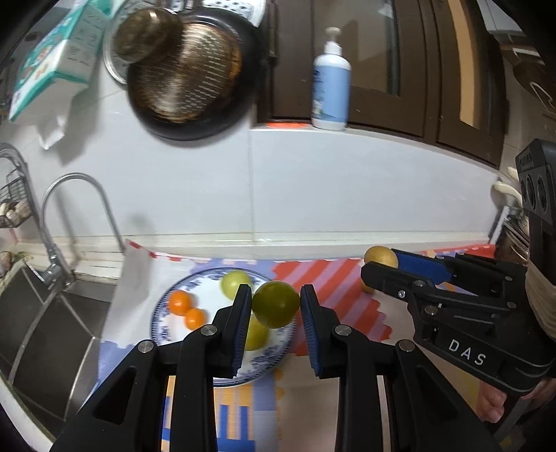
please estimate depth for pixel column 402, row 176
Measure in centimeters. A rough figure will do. 34 cm
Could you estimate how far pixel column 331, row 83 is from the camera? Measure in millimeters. 261 mm
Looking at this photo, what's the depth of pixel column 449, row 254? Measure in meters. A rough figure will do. 0.41 m
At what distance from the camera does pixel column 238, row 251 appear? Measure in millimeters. 399 mm
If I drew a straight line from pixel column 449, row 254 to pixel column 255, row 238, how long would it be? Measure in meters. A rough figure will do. 0.48 m
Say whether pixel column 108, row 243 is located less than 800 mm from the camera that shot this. yes
